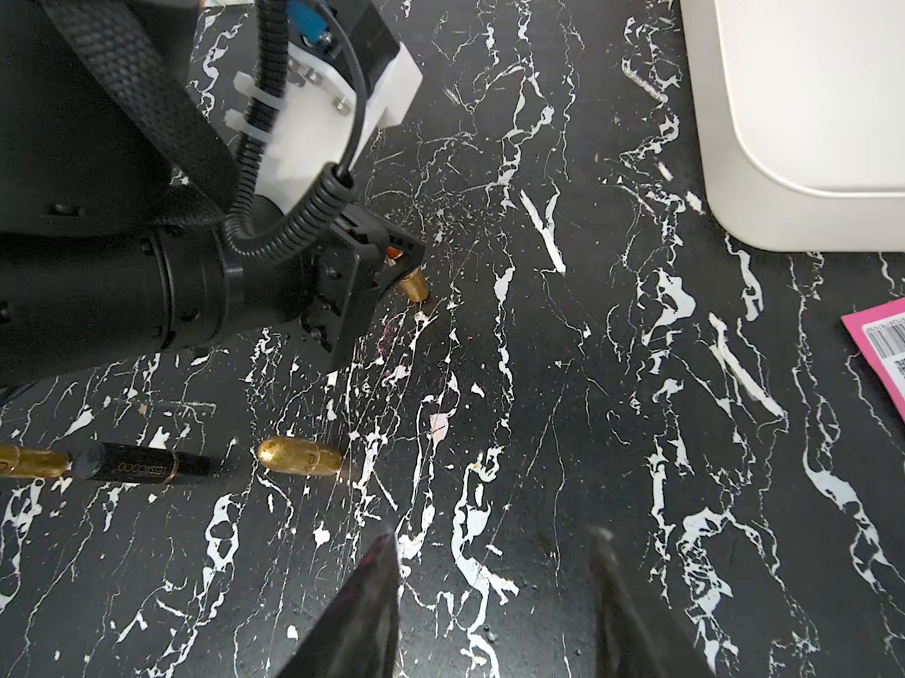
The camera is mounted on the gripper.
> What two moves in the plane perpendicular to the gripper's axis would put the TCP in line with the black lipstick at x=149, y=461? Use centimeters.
Move the gripper 21.2 cm to the left and 10.1 cm down.
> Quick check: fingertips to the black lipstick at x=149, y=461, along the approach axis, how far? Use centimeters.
The black lipstick at x=149, y=461: 12.7 cm.
